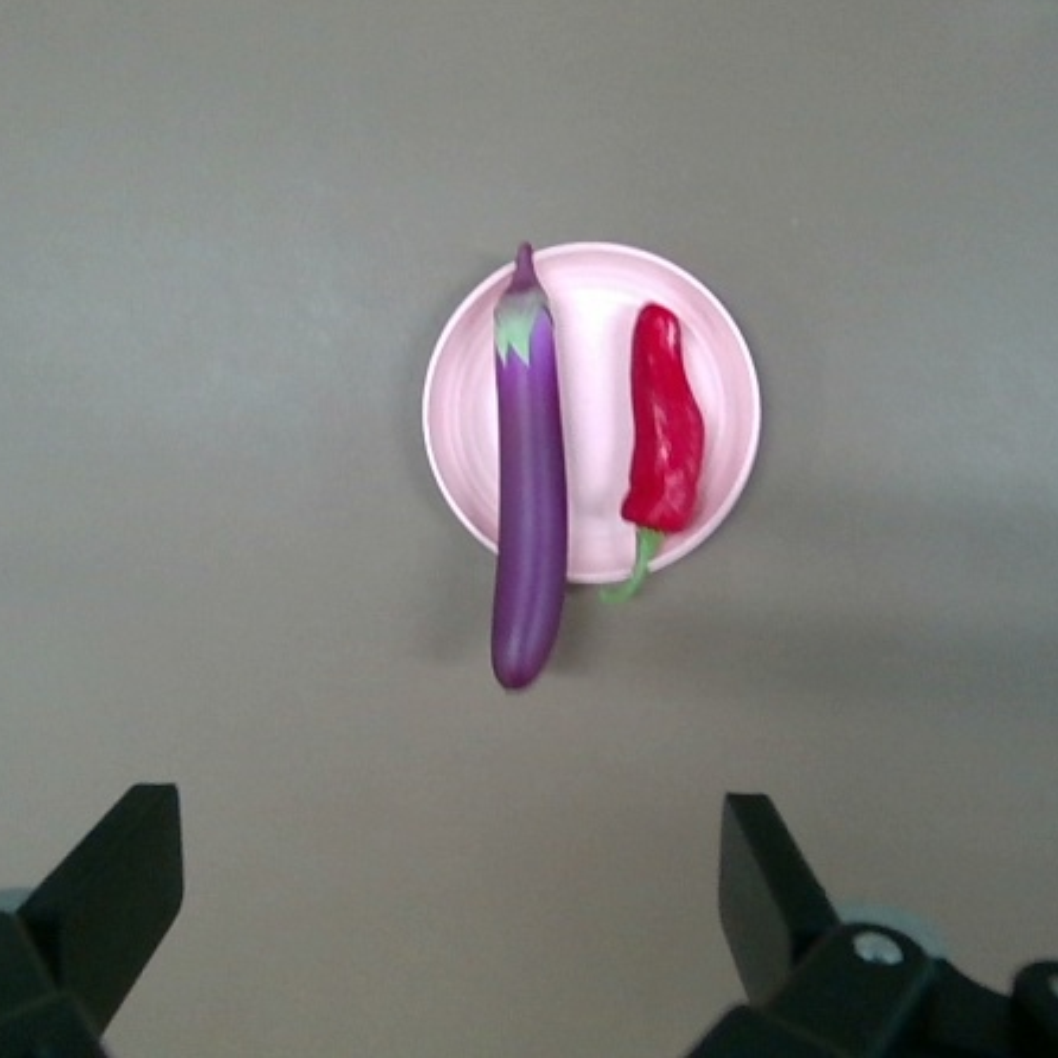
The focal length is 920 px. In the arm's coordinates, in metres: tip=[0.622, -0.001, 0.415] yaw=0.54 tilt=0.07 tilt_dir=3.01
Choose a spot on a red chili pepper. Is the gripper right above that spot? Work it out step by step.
Red chili pepper: at (658, 506)
Going straight down, the gripper lands at: (526, 582)
Offset right in the image ≈ 0.075 m
Offset up in the image ≈ 0.039 m
Image right, in the arm's axes = (cos(yaw), sin(yaw)) = (cos(0.54), sin(0.54)) = (0.858, 0.514)
Image up, in the arm's axes = (-sin(yaw), cos(yaw)) = (-0.514, 0.858)
Move = offset right × image right + offset up × image up = 0.075 × (0.858, 0.514) + 0.039 × (-0.514, 0.858) = (0.044, 0.072) m
Goal = tip + move = (0.622, -0.001) + (0.044, 0.072) = (0.666, 0.071) m
Length of the move = √(0.044² + 0.072²) = 0.084 m
Lined up (within 0.02 m)? 0.084 ≥ 0.02, so no
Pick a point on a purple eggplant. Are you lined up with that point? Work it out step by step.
Purple eggplant: at (532, 451)
Going straight down, the gripper lands at: (526, 582)
Offset right in the image ≈ 0.004 m
Offset up in the image ≈ 0.071 m
Image right, in the arm's axes = (cos(yaw), sin(yaw)) = (cos(0.54), sin(0.54)) = (0.858, 0.514)
Image up, in the arm's axes = (-sin(yaw), cos(yaw)) = (-0.514, 0.858)
Move = offset right × image right + offset up × image up = 0.004 × (0.858, 0.514) + 0.071 × (-0.514, 0.858) = (-0.033, 0.063) m
Goal = tip + move = (0.622, -0.001) + (-0.033, 0.063) = (0.589, 0.062) m
Length of the move = √((-0.033)² + 0.063²) = 0.071 m
Lined up (within 0.02 m)? 0.071 ≥ 0.02, so no
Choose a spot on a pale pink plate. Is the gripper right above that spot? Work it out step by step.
Pale pink plate: at (601, 285)
Going straight down, the gripper lands at: (526, 582)
Offset right in the image ≈ 0.045 m
Offset up in the image ≈ 0.170 m
Image right, in the arm's axes = (cos(yaw), sin(yaw)) = (cos(0.54), sin(0.54)) = (0.858, 0.514)
Image up, in the arm's axes = (-sin(yaw), cos(yaw)) = (-0.514, 0.858)
Move = offset right × image right + offset up × image up = 0.045 × (0.858, 0.514) + 0.170 × (-0.514, 0.858) = (-0.049, 0.169) m
Goal = tip + move = (0.622, -0.001) + (-0.049, 0.169) = (0.573, 0.168) m
Length of the move = √((-0.049)² + 0.169²) = 0.176 m
Lined up (within 0.02 m)? 0.176 ≥ 0.02, so no
